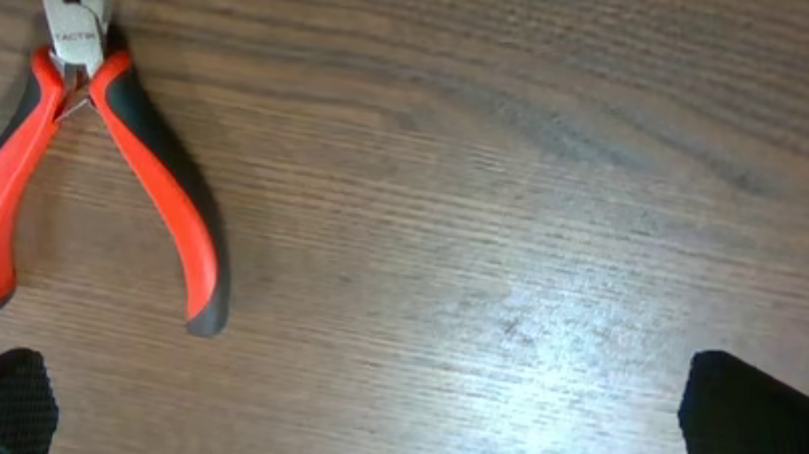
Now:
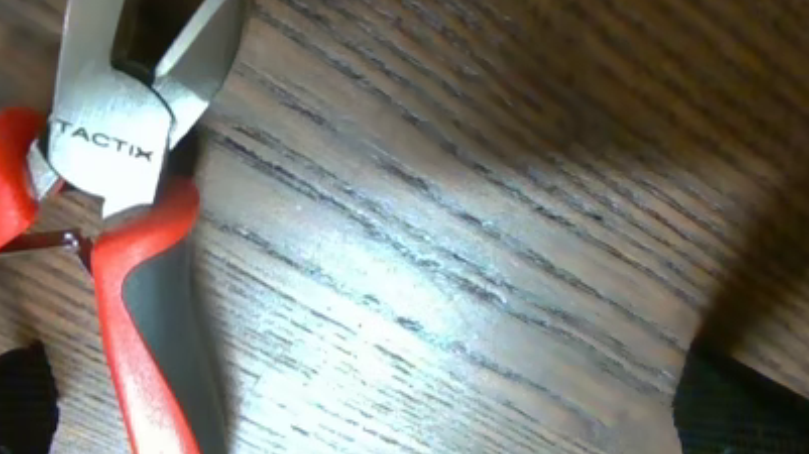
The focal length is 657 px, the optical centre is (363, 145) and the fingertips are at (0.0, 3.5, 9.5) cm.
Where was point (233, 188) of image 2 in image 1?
[150, 53]
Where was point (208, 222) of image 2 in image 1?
[147, 75]
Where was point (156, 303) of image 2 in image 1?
[126, 107]
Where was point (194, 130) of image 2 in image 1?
[115, 24]
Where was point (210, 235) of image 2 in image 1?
[150, 81]
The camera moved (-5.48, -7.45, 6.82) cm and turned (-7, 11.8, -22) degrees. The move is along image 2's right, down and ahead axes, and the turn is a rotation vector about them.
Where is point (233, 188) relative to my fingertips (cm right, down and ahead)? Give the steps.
Same point in image 1: (150, 53)
Lens distortion: small
Without the rotation = (150, 53) rotated by (7, -11.8, 22) degrees = (55, -152)
Disparity in y = -152 - 188 = -340 px
Pixels from centre = -152 - 145 = -297 px
Depth = (focal length * move down - pixels from centre * move ahead) / disparity = (657 * (-7.45) - (-297) * 6.82) / (-340) = (-4894.65 - (-2025.54)) / (-340) = -2869.11 / (-340) = 8.4 cm
Right of the camera = (x - centre x) * depth / focal length = (233 - 363) * 8.4 / 657 = -1.7 cm
Down from the camera = (y - centre y) * depth / focal length = (188 - 145) * 8.4 / 657 = 0.5 cm
From the fingertips = (right, down, depth) - fingertips = (-1.7, 0.5, 8.4) - (0.0, 3.5, 9.5) = (-1.7, -3.0, -1.1) cm
Between the fingers? no
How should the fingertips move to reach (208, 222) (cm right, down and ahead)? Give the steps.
Same point in image 1: (147, 75)
Lens distortion: small
Without the rotation = (147, 75) rotated by (7, -11.8, 22) degrees = (43, -130)
Disparity in y = -130 - 222 = -352 px
Pixels from centre = -130 - 145 = -275 px
Depth = (focal length * move down - pixels from centre * move ahead) / disparity = (657 * (-7.45) - (-275) * 6.82) / (-352) = (-4894.65 - (-1875.5)) / (-352) = -3019.15 / (-352) = 8.6 cm
Right of the camera = (x - centre x) * depth / focal length = (208 - 363) * 8.6 / 657 = -2.0 cm
Down from the camera = (y - centre y) * depth / focal length = (222 - 145) * 8.6 / 657 = 1.0 cm
From the fingertips = (right, down, depth) - fingertips = (-2.0, 1.0, 8.6) - (0.0, 3.5, 9.5) = (-2.0, -2.5, -0.9) cm
Between the fingers? no
